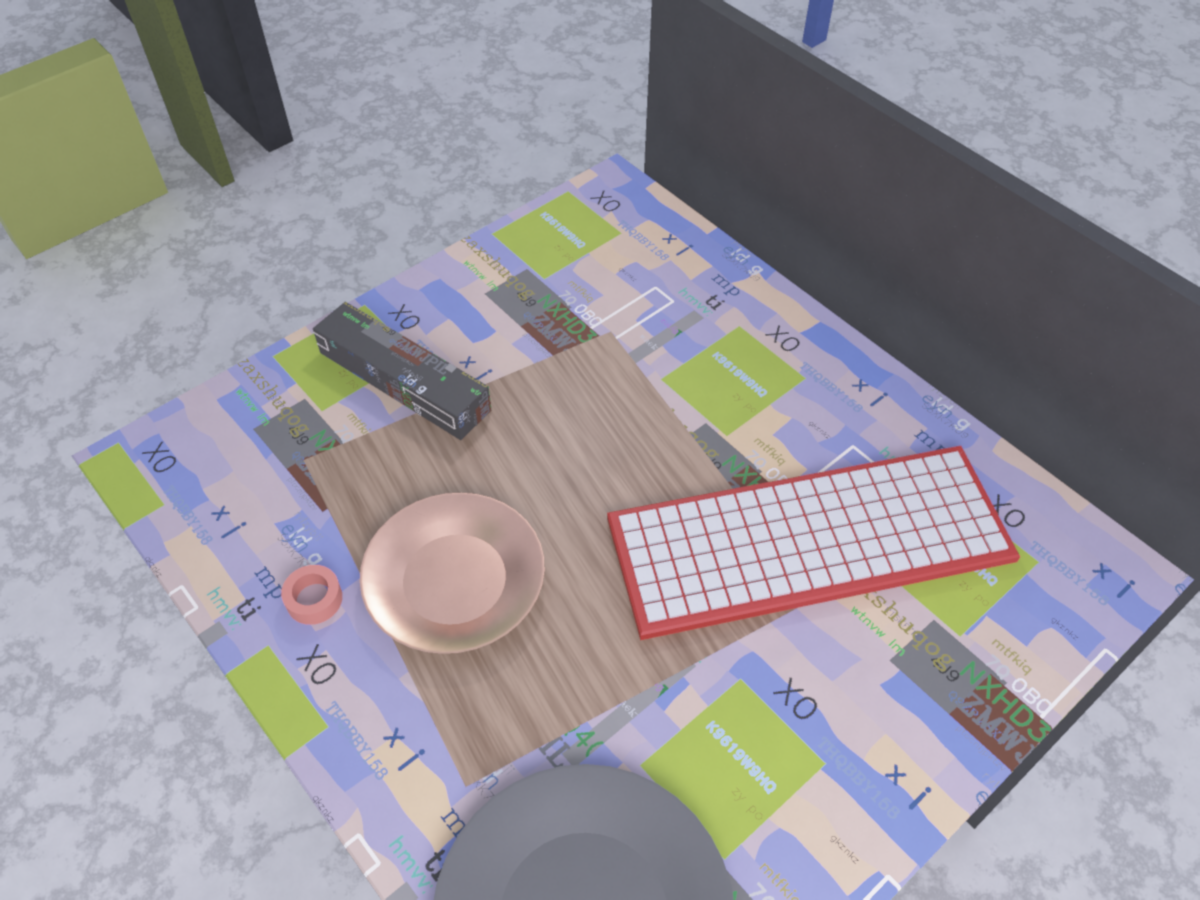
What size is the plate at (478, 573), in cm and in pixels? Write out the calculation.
True span ≈ 16.4 cm
Edge pixels: (360, 573), (543, 573)
Span in the image = 543 - 360 = 183 px
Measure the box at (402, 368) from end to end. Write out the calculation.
True span ≈ 20.3 cm
Edge pixels: (323, 319), (483, 418)
Span in the image = √((483 - 323)² + (418 - 319)²) = 188 px
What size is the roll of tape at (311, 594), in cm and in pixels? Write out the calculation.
True span ≈ 4.8 cm
Edge pixels: (286, 607), (337, 582)
Span in the image = √((337 - 286)² + (607 - 582)²) = 57 px
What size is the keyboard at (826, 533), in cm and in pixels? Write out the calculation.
True span ≈ 35.5 cm
Edge pixels: (623, 576), (990, 500)
Span in the image = √((990 - 623)² + (576 - 500)²) = 375 px
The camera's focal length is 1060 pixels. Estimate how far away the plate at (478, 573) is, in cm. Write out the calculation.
Distance = focal length · true span / span in the image = 1060 · 16.4 / 183 = 95.0 cm
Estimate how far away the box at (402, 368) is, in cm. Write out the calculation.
Distance = focal length · true span / span in the image = 1060 · 20.3 / 188 = 114.5 cm
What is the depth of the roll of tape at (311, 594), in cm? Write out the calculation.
Distance = focal length · true span / span in the image = 1060 · 4.8 / 57 = 89.3 cm
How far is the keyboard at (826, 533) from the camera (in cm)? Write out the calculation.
Distance = focal length · true span / span in the image = 1060 · 35.5 / 375 = 100.3 cm
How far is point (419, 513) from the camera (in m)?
0.992
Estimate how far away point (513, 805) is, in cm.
83.0
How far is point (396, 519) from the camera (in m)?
0.985
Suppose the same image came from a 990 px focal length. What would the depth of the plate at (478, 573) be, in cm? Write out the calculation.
Distance = focal length · true span / span in the image = 990 · 16.4 / 183 = 88.7 cm
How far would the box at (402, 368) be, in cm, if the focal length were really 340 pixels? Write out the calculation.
Distance = focal length · true span / span in the image = 340 · 20.3 / 188 = 36.7 cm
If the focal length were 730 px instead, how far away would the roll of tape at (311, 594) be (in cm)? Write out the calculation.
Distance = focal length · true span / span in the image = 730 · 4.8 / 57 = 61.5 cm
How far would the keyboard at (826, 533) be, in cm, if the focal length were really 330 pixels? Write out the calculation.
Distance = focal length · true span / span in the image = 330 · 35.5 / 375 = 31.2 cm
